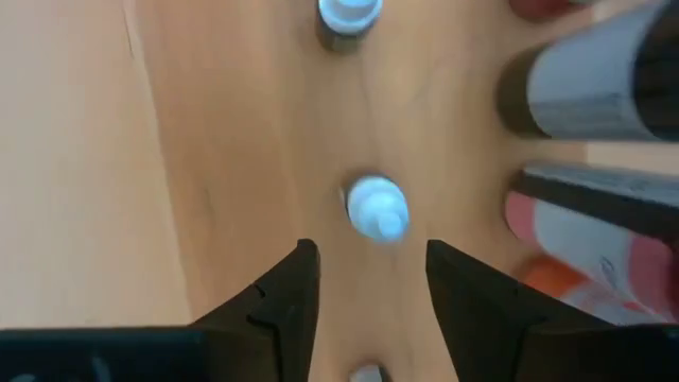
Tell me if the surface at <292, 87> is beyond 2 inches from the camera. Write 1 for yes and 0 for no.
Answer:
1
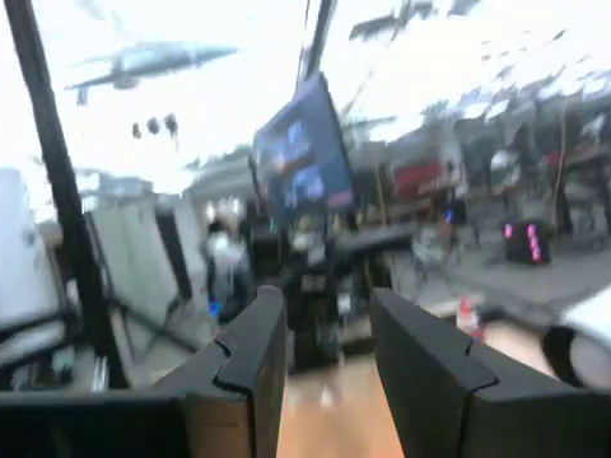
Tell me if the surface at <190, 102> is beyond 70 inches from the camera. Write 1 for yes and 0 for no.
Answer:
1
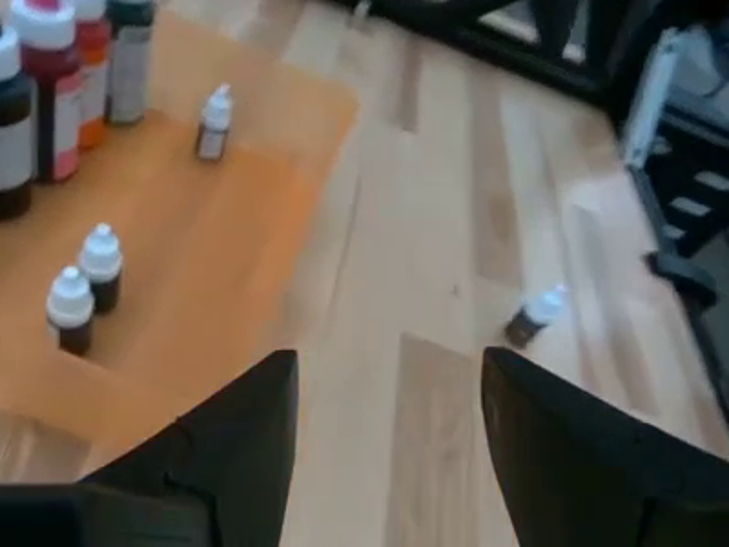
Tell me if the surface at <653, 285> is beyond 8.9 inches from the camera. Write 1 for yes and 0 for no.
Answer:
1
